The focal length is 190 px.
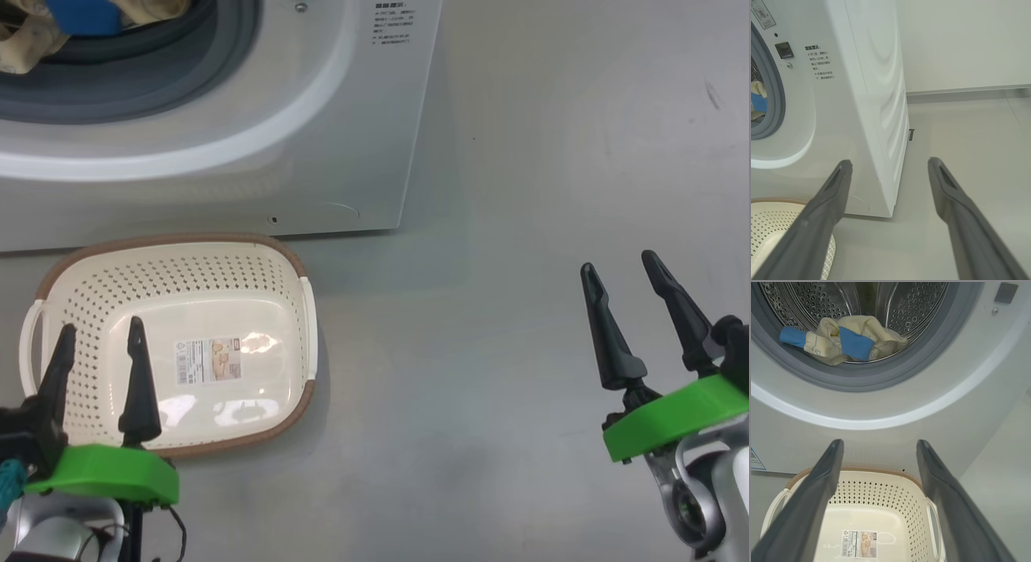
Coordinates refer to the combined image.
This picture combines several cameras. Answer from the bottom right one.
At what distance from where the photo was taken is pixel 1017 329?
0.819ft

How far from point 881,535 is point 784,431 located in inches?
12.37

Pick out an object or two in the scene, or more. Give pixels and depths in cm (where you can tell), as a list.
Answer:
- perforated steel drum (911, 305)
- grey rubber gasket (849, 380): 31.7 cm

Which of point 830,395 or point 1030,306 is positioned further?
point 830,395

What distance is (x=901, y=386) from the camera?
32.6 cm

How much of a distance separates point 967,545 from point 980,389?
28.9 centimetres

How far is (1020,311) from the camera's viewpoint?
23.9 cm

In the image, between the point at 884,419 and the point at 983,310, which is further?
the point at 884,419

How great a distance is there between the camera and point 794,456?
431mm

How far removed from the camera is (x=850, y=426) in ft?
1.209

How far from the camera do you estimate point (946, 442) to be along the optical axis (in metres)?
0.402

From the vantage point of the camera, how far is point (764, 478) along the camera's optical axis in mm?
495

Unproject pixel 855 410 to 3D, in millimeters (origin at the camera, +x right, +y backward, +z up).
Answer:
(-67, -359, 21)

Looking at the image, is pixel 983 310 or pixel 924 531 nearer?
pixel 983 310

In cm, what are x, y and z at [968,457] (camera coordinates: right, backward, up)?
(17.4, -44.1, -8.0)

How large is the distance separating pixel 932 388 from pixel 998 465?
1.518 ft

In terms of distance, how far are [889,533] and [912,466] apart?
6.31 inches

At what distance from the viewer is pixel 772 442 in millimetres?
394
